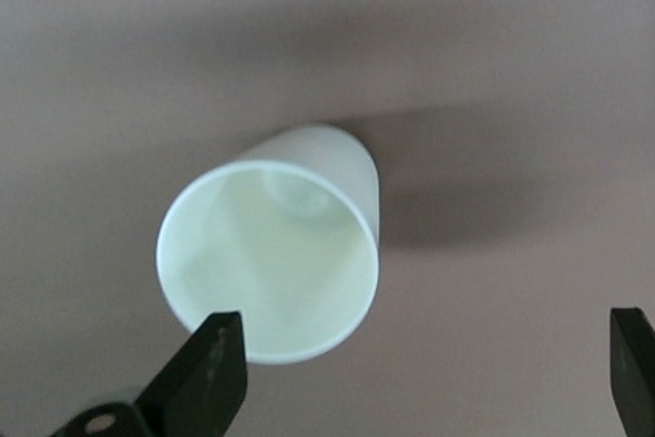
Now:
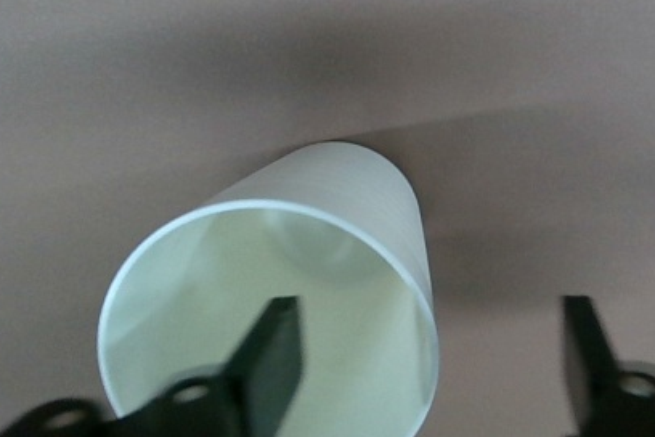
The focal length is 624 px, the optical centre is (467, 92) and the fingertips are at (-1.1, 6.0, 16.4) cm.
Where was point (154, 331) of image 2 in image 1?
[195, 263]
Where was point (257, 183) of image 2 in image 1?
[258, 154]
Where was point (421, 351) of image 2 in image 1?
[369, 278]
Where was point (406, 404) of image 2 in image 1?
[353, 310]
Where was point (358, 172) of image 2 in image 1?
[335, 149]
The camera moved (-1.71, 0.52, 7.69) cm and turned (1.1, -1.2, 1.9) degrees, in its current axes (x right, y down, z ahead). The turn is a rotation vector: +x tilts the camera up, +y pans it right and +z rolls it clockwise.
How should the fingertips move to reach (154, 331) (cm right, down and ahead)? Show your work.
Same point in image 1: (195, 263)
Lens distortion: small
Corrected for the turn = (195, 263) rotated by (-1.1, 1.2, -1.9) degrees = (215, 283)
Disparity in x = 215 - 154 = 61 px
Pixels from centre = 215 - 467 = -252 px
Depth = (focal length * move right - pixels from centre * move ahead) / disparity = (624 * (-1.71) - (-252) * 7.69) / 61 = (-1067.04 - (-1937.88)) / 61 = 870.84 / 61 = 14.3 cm
Right of the camera: about -7.3 cm
Down from the camera: about 5.6 cm
Offset = (right, down, depth) - fingertips = (-7.3, 5.6, 14.3) - (-1.1, 6.0, 16.4) = (-6.2, -0.4, -2.1) cm
Between the fingers? no
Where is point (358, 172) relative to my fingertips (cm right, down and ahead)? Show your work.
Same point in image 1: (335, 149)
Lens distortion: small
Corrected for the turn = (335, 149) rotated by (-1.1, 1.2, -1.9) degrees = (350, 165)
Disparity in x = 350 - 358 = -8 px, too small to triangulate
Estimated depth: about 17.7 cm
Right of the camera = (x - centre x) * depth / focal length = (358 - 467) * 17.7 / 624 = -3.1 cm
Down from the camera = (y - centre y) * depth / focal length = (172 - 92) * 17.7 / 624 = 2.3 cm
Offset = (right, down, depth) - fingertips = (-3.1, 2.3, 17.7) - (-1.1, 6.0, 16.4) = (-2.0, -3.7, 1.3) cm
Between the fingers? no
